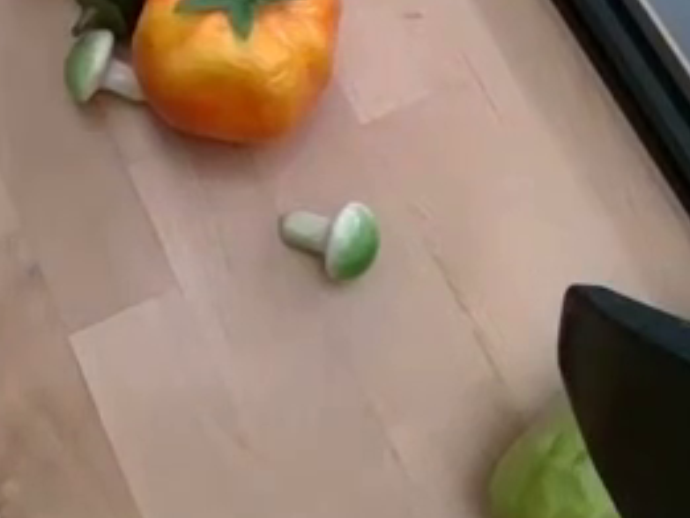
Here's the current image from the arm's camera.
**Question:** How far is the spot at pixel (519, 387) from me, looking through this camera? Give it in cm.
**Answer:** 34.3

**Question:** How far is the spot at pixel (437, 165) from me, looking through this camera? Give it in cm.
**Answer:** 35.6

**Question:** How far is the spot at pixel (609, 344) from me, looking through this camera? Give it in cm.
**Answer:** 10.4

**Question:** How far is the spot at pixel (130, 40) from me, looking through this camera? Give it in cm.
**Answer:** 33.1

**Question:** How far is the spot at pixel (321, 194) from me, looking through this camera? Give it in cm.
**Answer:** 34.7

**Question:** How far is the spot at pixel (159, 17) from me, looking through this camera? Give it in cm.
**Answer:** 29.1

